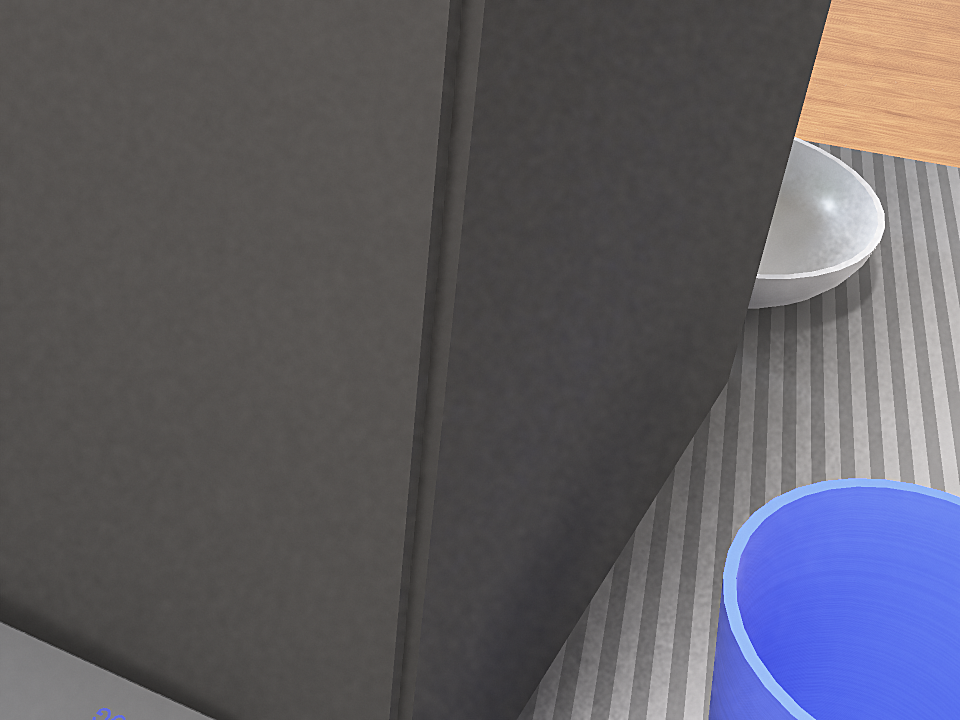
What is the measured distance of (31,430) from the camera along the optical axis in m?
0.289

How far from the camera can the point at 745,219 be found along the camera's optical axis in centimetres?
42.9

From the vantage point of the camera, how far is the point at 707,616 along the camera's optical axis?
1.398 feet

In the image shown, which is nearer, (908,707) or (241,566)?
(241,566)

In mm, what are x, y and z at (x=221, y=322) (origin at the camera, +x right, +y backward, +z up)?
(-47, -240, 7)

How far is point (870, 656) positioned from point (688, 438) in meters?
0.142

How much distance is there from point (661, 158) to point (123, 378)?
0.425ft

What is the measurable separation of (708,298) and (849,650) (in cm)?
12.0

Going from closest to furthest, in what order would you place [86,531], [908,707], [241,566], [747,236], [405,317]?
1. [405,317]
2. [241,566]
3. [86,531]
4. [908,707]
5. [747,236]

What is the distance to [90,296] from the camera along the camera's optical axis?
254 millimetres

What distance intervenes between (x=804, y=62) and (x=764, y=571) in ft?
0.583

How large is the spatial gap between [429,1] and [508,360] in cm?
8.7

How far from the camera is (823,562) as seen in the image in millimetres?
341

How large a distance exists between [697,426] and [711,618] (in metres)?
0.091

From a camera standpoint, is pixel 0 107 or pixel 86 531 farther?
pixel 86 531

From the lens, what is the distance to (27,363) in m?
0.276

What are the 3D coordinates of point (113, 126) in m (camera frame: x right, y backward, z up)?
(-0.063, -0.227, 0.040)

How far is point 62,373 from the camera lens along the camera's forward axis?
27.2 cm

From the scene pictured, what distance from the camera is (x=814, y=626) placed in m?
0.352

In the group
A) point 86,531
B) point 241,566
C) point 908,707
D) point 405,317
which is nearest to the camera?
point 405,317

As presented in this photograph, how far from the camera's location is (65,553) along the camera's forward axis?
30.9 cm

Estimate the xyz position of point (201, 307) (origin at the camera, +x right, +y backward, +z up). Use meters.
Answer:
(-0.051, -0.241, 0.010)

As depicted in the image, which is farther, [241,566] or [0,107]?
[241,566]
